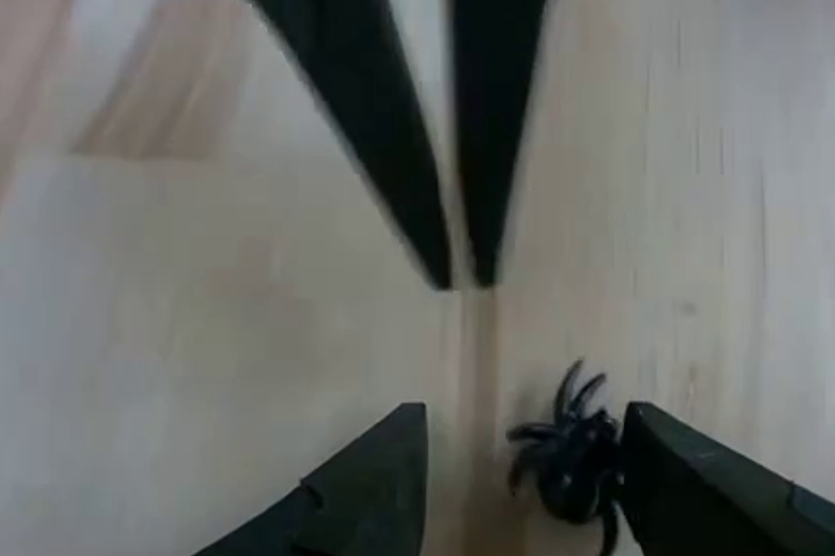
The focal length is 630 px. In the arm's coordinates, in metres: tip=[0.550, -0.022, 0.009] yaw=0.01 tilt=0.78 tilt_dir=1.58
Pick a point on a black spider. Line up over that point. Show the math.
Black spider: at (572, 454)
Going straight down, the gripper lands at: (538, 443)
Offset right in the picture ≈ 0.006 m
Offset up in the picture ≈ -0.002 m
Picture right, in the arm's axes = (cos(yaw), sin(yaw)) = (cos(0.01), sin(0.01)) = (1.000, 0.010)
Picture up, in the arm's axes = (-sin(yaw), cos(yaw)) = (-0.010, 1.000)
Move = offset right × picture right + offset up × picture up = 0.006 × (1.000, 0.010) + (-0.002) × (-0.010, 1.000) = (0.006, -0.002) m
Goal = tip + move = (0.550, -0.022) + (0.006, -0.002) = (0.556, -0.024) m
Distance to move = √(0.006² + (-0.002)²) = 0.006 m
Lined up before moving (within 0.02 m)? 0.006 < 0.02, so yes
